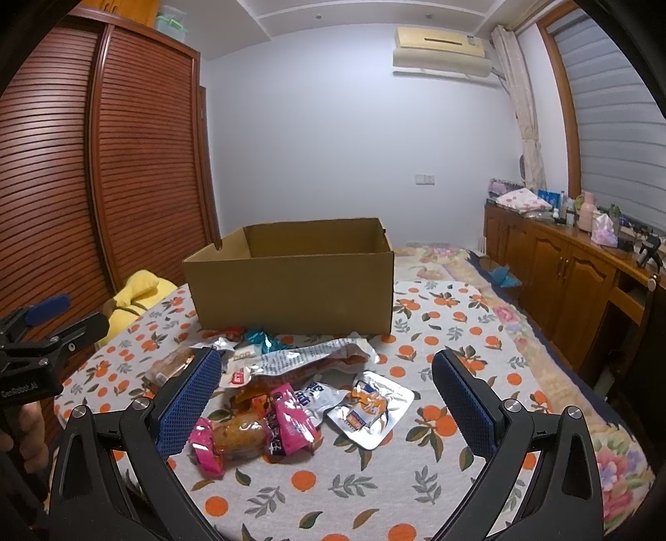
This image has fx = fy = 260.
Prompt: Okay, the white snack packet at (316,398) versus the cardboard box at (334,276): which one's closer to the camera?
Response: white snack packet

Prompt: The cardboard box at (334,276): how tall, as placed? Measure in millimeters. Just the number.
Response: 120

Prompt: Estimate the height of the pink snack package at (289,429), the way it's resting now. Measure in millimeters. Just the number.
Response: 30

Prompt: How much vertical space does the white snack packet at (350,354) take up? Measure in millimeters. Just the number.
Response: 48

